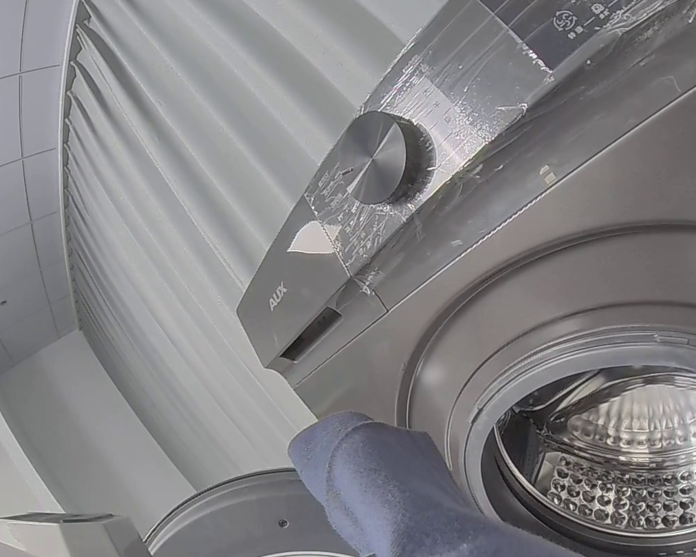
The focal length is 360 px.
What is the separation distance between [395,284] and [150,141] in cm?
149.3

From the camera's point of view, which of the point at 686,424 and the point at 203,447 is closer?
the point at 686,424

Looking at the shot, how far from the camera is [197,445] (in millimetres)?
2443

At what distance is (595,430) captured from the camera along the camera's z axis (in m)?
0.476

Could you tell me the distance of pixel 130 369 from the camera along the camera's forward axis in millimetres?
2854

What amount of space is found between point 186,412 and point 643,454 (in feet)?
8.309

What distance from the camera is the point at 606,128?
0.152m

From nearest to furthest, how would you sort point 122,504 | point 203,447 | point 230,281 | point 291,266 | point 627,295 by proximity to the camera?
point 627,295 < point 291,266 < point 230,281 < point 203,447 < point 122,504

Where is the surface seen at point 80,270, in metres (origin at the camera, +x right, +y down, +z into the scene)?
(-2.333, -0.179, 2.820)

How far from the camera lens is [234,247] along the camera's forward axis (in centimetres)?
123.4

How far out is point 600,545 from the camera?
0.917 feet

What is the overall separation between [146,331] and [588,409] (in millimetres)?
2367

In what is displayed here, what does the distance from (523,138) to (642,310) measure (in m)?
0.124

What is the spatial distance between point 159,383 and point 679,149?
2871 mm

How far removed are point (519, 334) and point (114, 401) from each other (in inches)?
168.91

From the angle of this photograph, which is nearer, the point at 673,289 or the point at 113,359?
the point at 673,289

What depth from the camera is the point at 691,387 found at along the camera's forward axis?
1.198 feet

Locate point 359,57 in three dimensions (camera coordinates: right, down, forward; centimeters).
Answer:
(1.5, -48.3, 75.0)

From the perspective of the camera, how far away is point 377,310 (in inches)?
11.44

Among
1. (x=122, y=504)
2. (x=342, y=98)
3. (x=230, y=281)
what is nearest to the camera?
(x=342, y=98)

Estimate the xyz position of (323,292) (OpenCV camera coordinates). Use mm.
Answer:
(-21, 12, 312)

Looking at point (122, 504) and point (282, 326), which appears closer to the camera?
point (282, 326)

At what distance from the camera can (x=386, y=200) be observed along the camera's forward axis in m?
0.233
